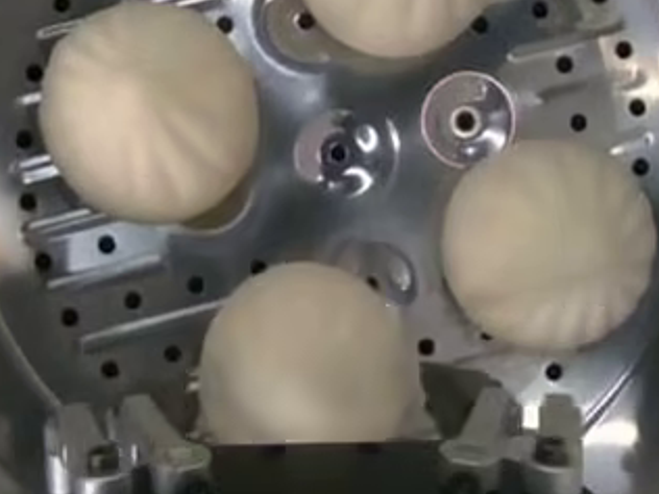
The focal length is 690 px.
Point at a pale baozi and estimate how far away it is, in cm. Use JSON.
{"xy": [149, 99], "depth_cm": 21.4}
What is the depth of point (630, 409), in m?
0.236
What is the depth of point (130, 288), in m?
0.258
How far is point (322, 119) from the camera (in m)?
0.255
